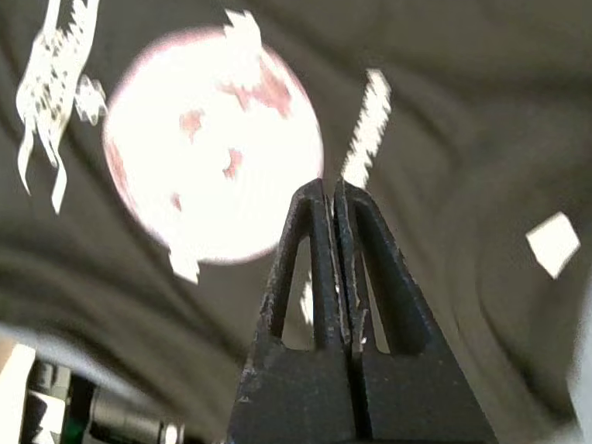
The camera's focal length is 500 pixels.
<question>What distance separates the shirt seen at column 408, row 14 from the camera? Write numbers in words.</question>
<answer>twenty-eight centimetres</answer>
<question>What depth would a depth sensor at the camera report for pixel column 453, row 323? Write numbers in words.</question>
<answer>thirty-one centimetres</answer>
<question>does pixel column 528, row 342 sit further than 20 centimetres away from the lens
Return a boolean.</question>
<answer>true</answer>
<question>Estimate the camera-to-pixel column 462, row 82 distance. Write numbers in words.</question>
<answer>twenty-eight centimetres</answer>
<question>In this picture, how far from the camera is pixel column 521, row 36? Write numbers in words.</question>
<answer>twenty-seven centimetres</answer>
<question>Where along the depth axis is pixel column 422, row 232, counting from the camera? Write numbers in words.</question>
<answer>thirty centimetres</answer>
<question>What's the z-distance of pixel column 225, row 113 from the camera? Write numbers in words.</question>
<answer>thirty-one centimetres</answer>
